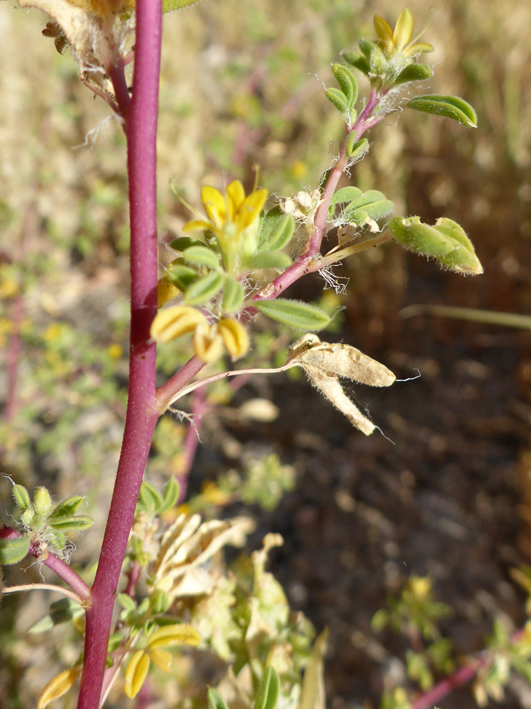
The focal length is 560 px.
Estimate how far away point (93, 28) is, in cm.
7.3
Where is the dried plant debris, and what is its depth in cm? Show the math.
Position in the image: (337, 368)
Opposite edges: (297, 339), (375, 426)
Size in the image = √((375 - 297)² + (426 - 339)²) = 117 px
Physical size ≈ 1.7 cm
Distance = focal length · physical size / size in the image = 560 · 1.7 / 117 = 8.1 cm
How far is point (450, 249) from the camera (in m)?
0.07
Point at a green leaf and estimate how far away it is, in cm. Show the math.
Position in the image: (438, 242)
Opposite edges: (391, 220), (482, 268)
Size in the image = √((482 - 391)² + (268 - 220)²) = 103 px
Physical size ≈ 1.3 cm
Distance = focal length · physical size / size in the image = 560 · 1.3 / 103 = 7.1 cm
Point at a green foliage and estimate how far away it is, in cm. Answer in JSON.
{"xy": [294, 313], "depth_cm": 7.2}
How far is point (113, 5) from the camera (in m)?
0.07
